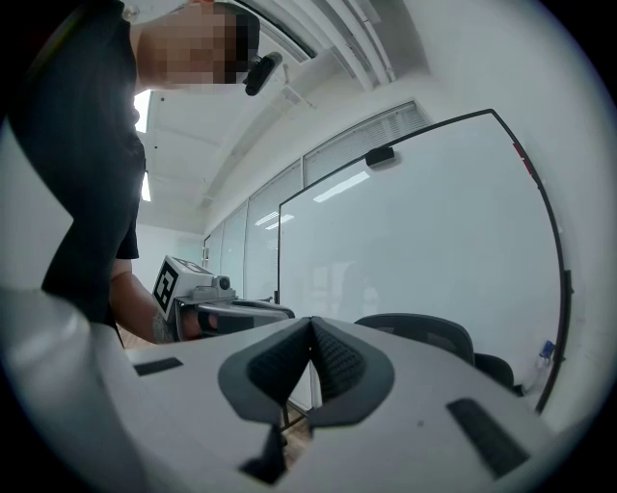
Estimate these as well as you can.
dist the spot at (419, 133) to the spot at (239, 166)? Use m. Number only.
3.083
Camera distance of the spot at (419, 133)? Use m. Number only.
0.386
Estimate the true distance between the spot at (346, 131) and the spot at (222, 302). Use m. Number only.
1.422
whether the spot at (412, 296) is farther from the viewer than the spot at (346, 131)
no
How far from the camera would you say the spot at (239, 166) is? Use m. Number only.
2.557
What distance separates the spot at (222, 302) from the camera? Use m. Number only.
0.173
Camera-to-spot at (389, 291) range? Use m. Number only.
0.432
